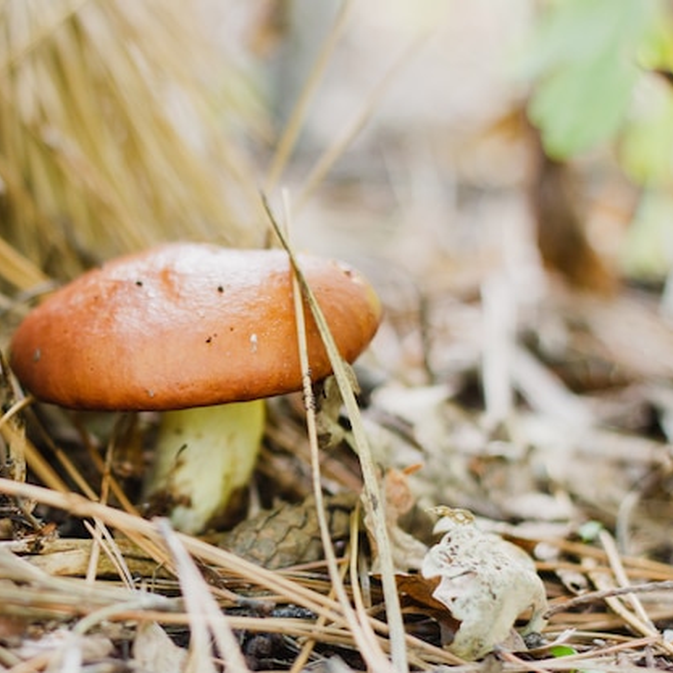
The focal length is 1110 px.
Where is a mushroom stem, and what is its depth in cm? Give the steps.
Position in the image: (204, 459)
Opposite edges: (170, 518), (260, 399)
Size in pixels = √((260 − 170)² + (518 − 399)²) = 149 px
Real size ≈ 3.4 cm
Depth = focal length × real size / size in pixels = 1110 × 3.4 / 149 = 25.3 cm
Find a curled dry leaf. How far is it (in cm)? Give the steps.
Position in the image: (483, 585)
Opposite edges: (444, 507), (507, 638)
Size in pixels = √((507 − 444)² + (638 − 507)²) = 145 px
Real size ≈ 2.7 cm
Depth = focal length × real size / size in pixels = 1110 × 2.7 / 145 = 20.7 cm
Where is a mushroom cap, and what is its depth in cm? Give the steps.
Position in the image: (186, 328)
Opposite edges: (12, 354), (380, 305)
Size in pixels = √((380 − 12)² + (354 − 305)²) = 371 px
Real size ≈ 7.5 cm
Depth = focal length × real size / size in pixels = 1110 × 7.5 / 371 = 22.4 cm
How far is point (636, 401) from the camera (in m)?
0.346
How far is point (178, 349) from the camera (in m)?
0.216
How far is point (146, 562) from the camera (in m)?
0.222
